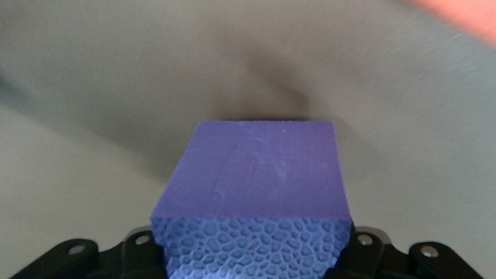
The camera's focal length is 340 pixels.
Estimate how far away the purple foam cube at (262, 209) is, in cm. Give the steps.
True size ≈ 5.9 cm
Opposite edges: (154, 209), (348, 209)
Size in pixels = 348 - 154 = 194 px
Distance from the camera = focal length · true size / size in pixels = 340 · 5.9 / 194 = 10.3 cm
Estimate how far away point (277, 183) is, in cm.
11.2
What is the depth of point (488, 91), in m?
0.163
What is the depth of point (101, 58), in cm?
16.3
